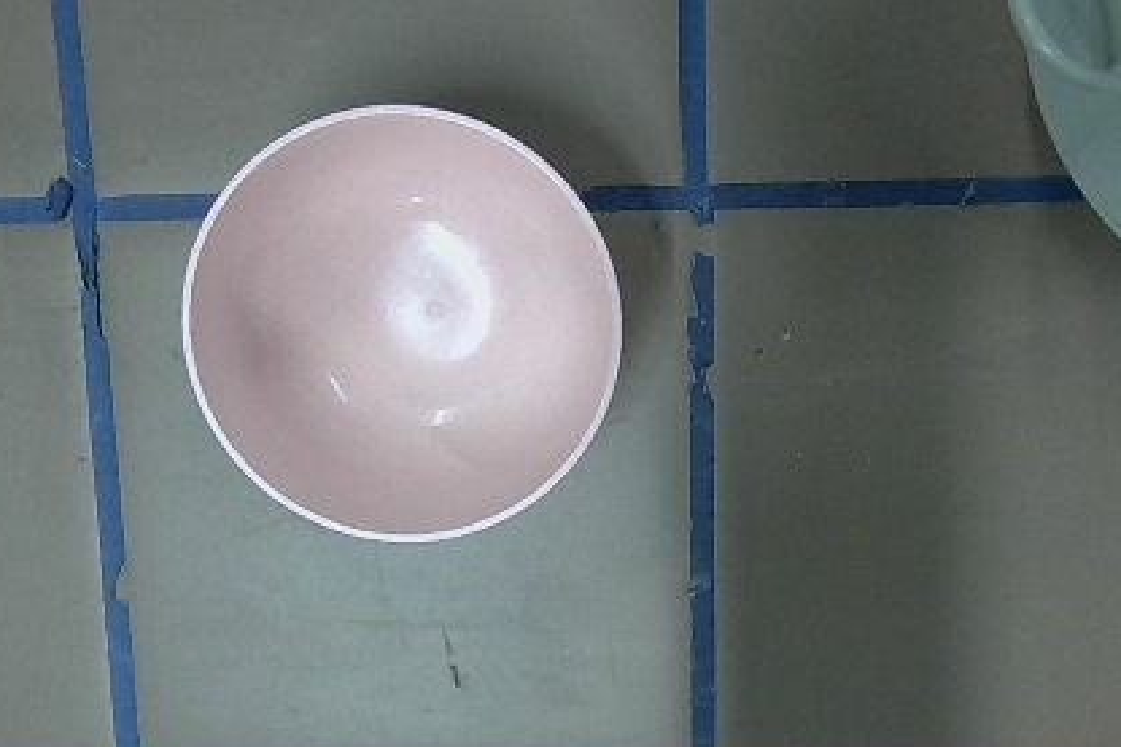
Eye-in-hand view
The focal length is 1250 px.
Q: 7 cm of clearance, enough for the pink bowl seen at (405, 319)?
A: no
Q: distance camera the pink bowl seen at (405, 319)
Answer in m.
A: 0.483 m
